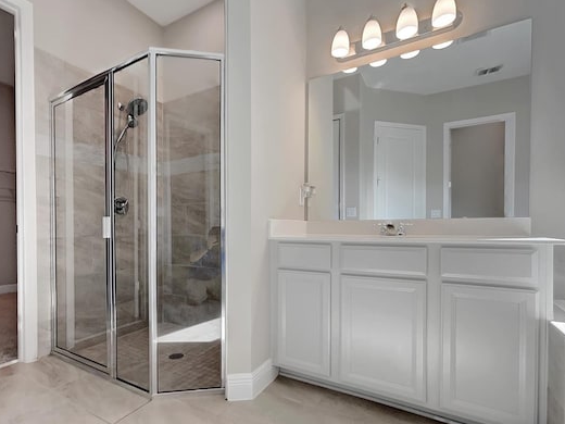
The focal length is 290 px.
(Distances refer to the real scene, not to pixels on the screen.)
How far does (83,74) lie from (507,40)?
9.94 ft

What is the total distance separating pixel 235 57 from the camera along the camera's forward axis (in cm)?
163

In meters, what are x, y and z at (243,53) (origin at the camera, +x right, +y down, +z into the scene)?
(-0.22, -0.91, 1.62)

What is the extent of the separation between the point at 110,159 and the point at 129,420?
5.09 feet

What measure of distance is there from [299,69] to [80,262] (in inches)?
88.5

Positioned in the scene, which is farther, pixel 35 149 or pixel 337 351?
pixel 35 149

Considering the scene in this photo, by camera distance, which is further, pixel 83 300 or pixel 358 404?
pixel 83 300

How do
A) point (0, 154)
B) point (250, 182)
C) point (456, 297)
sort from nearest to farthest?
point (456, 297) → point (250, 182) → point (0, 154)

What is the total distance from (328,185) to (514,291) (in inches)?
48.8

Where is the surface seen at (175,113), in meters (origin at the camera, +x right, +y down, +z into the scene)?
(-0.74, -0.67, 1.93)

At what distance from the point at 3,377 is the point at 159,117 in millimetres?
1884

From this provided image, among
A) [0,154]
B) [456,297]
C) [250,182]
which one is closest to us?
[456,297]

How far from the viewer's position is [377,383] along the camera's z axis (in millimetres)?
1534

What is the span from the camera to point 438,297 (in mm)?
1412

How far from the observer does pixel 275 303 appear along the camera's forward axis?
1.83 m

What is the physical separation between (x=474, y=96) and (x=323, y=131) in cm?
96

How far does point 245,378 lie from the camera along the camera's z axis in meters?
1.63

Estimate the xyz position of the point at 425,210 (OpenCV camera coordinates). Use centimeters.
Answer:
(91, -2, 192)

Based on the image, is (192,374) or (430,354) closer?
(430,354)

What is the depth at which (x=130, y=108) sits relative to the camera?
193cm

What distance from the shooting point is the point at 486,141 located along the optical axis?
1766mm

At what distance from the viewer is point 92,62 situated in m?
2.41

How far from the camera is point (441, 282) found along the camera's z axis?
1409 mm
